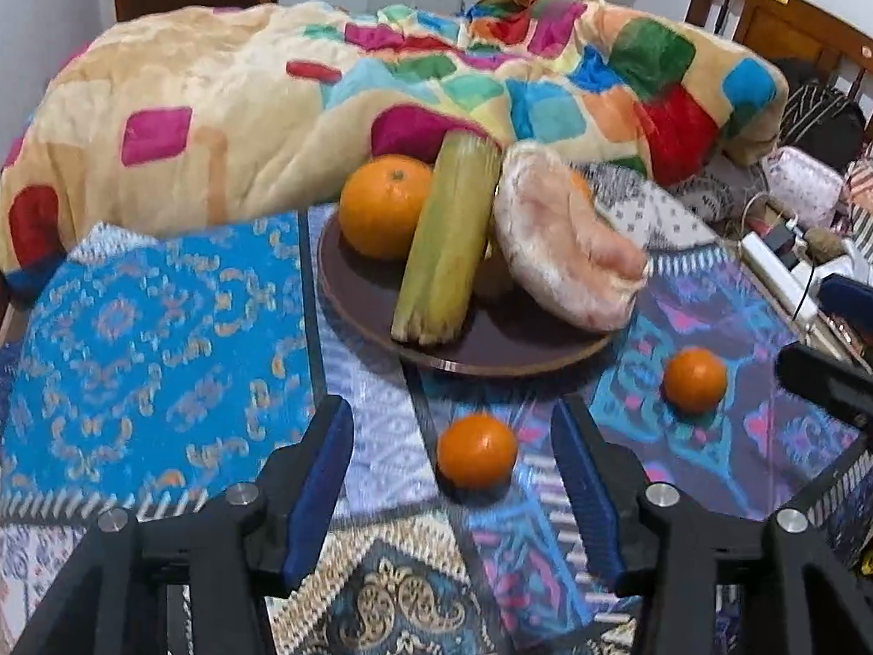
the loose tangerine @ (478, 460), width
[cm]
3.3 centimeters
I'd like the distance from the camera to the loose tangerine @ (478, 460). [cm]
17.3 centimeters
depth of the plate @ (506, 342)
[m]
0.240 meters
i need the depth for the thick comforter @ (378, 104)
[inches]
18.3 inches
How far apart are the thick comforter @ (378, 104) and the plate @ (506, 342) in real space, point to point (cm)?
33.7 centimeters
